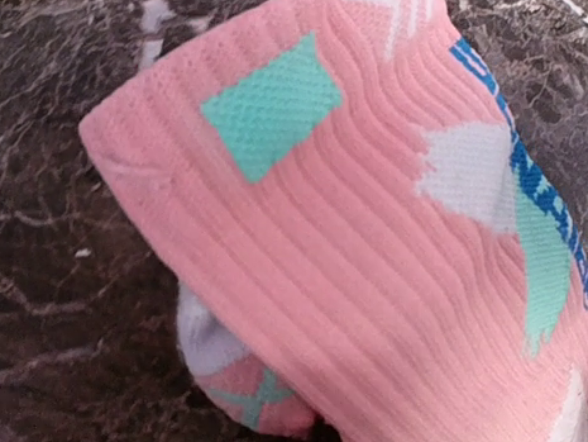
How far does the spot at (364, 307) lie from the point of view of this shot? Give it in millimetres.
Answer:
77 millimetres
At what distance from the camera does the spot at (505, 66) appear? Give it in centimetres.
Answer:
13.2 centimetres
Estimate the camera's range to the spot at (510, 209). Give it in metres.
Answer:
0.092 metres
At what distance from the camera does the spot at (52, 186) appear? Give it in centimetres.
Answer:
8.6 centimetres
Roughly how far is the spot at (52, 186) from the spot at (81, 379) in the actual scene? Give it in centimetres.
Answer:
4.3 centimetres
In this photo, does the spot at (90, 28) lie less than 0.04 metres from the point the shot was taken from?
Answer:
no
